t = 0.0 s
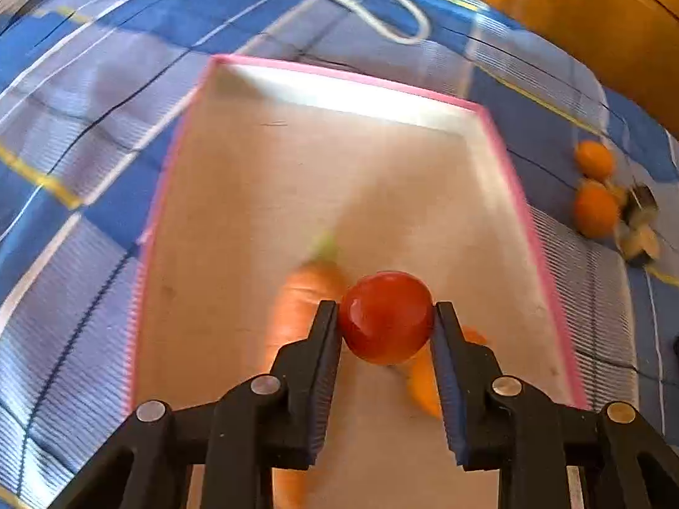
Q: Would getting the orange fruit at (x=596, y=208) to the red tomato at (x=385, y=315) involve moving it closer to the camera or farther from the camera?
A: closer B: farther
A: A
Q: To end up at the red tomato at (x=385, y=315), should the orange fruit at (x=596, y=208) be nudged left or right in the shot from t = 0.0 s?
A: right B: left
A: B
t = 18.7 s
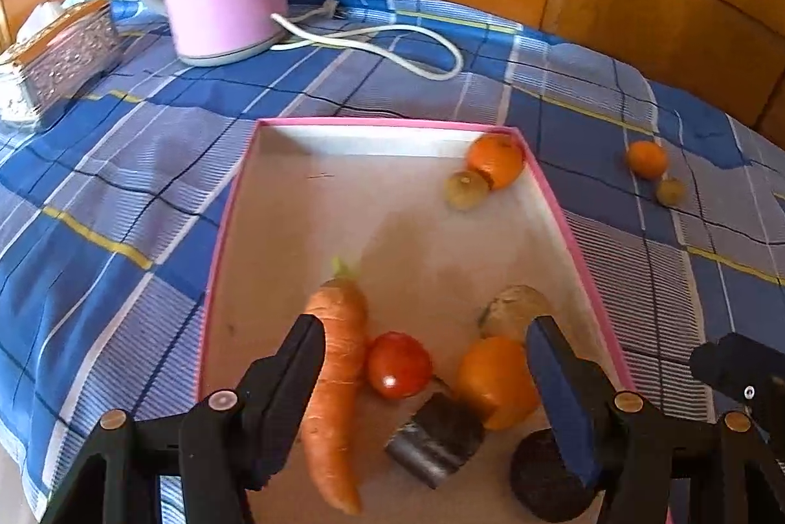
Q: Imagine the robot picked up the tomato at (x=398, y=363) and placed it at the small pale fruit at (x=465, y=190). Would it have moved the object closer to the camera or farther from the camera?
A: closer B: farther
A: B
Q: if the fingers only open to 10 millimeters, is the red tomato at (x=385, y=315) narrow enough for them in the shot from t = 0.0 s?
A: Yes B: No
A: B
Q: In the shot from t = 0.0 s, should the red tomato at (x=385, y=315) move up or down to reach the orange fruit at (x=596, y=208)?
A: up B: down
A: A
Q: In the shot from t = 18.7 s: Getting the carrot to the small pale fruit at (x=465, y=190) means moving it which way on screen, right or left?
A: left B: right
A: B
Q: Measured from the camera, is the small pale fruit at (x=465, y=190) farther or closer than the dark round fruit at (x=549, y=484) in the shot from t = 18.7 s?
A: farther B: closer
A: A
